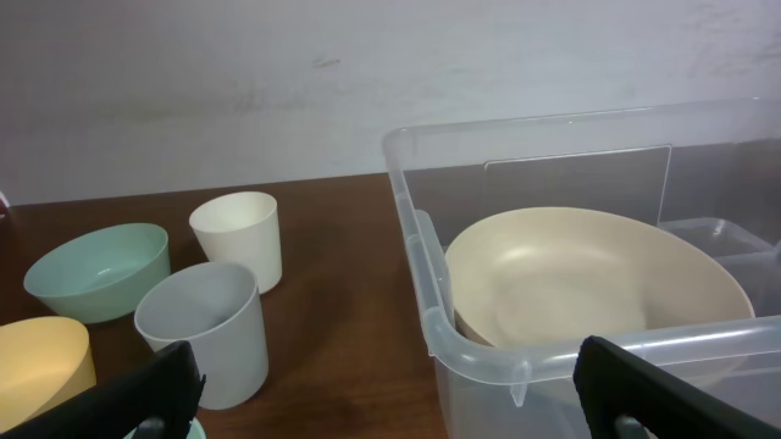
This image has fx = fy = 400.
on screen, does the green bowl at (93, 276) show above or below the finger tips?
above
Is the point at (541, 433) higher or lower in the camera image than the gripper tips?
lower
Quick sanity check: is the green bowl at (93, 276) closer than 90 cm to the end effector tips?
yes
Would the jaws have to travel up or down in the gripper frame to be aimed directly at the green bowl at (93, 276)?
down
